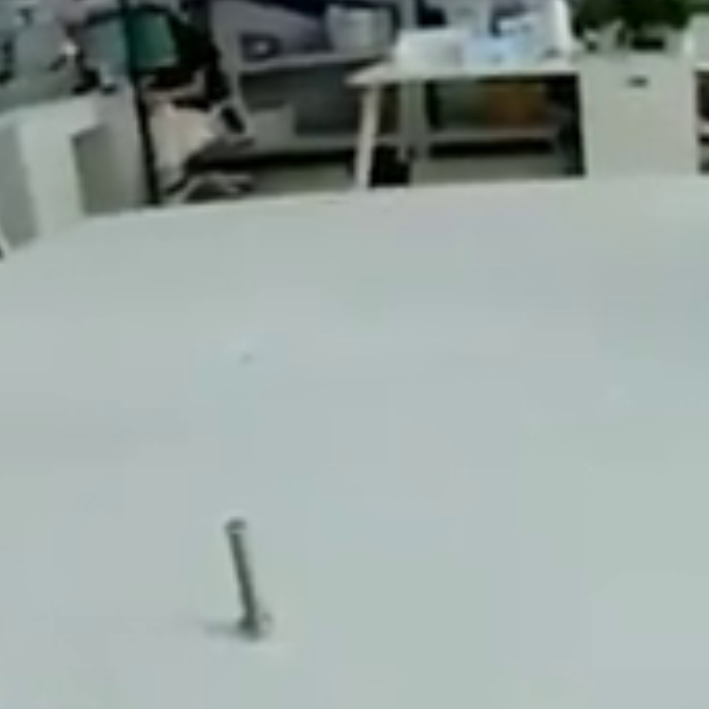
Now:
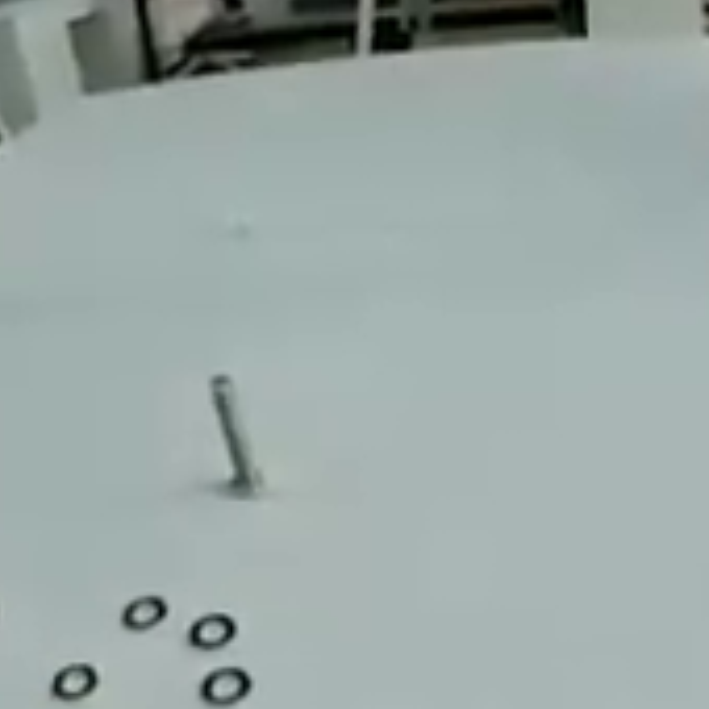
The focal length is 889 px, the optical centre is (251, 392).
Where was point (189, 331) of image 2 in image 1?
[197, 464]
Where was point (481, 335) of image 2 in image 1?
[485, 482]
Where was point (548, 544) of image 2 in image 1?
[550, 690]
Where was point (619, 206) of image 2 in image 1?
[620, 352]
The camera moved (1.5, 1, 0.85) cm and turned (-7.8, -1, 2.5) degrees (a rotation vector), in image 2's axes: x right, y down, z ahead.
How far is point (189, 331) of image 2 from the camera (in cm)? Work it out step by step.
Match in image 1: (197, 464)
Lens distortion: small
Without the rotation = (197, 464) rotated by (7.8, 1, -2.5) degrees = (213, 345)
Disparity in x = 213 − 189 = 24 px
Pixels from centre = 213 − 251 = -38 px
Depth = (focal length × move right − pixels from centre × move ahead) ÷ disparity = (889 × 1.5 − (-38) × 0.85) ÷ 24 = (1333.5 − (-32.3)) ÷ 24 = 1365.8 ÷ 24 = 56.9 cm
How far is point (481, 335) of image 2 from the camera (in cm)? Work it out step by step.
Match in image 1: (485, 482)
Lens distortion: too large to triangulate
Depth ≈ 49.3 cm
